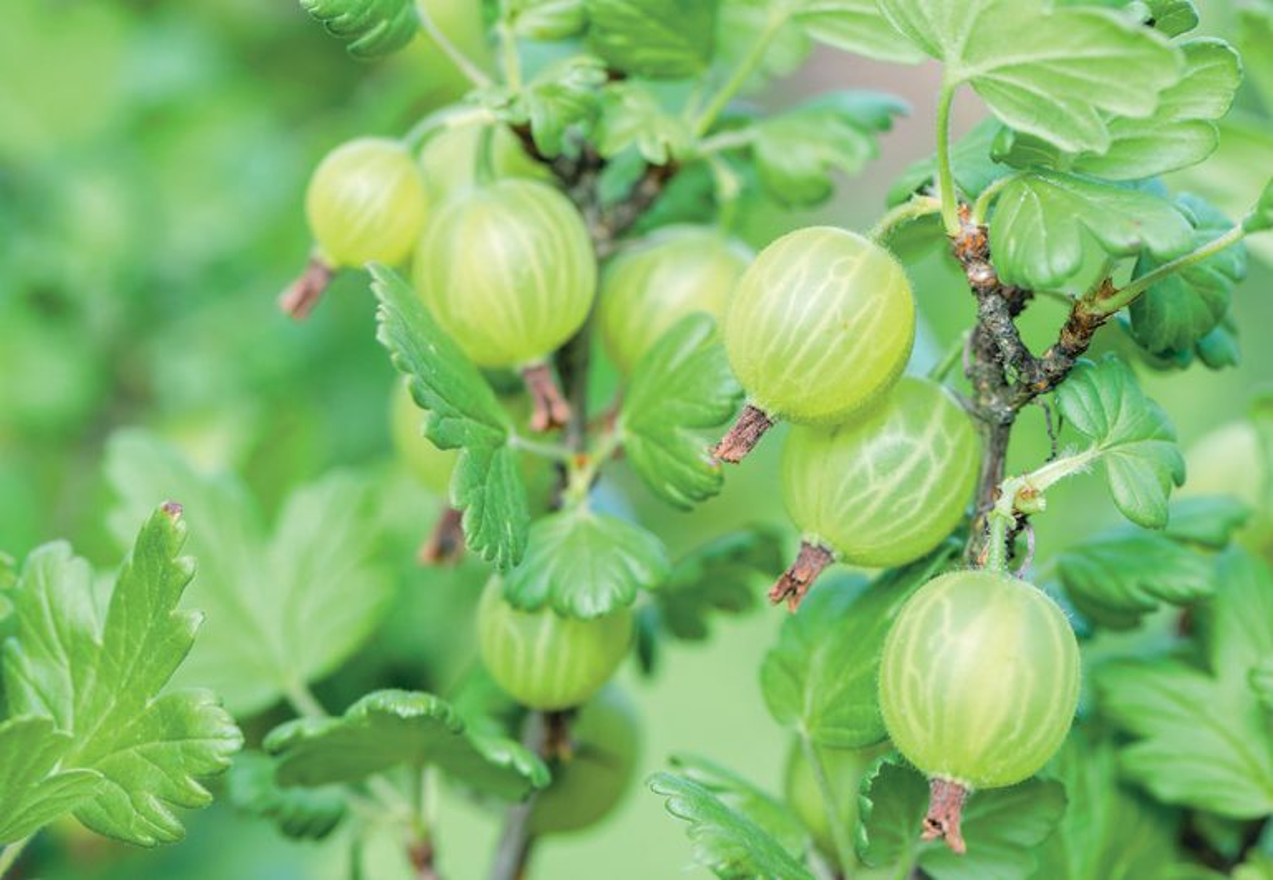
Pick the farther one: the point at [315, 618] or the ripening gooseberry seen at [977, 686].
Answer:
The point at [315, 618].
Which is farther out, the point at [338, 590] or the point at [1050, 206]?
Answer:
The point at [338, 590].
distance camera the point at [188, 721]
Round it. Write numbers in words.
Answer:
Twenty-two centimetres.
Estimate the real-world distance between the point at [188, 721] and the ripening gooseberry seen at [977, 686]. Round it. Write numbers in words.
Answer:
Eight centimetres.
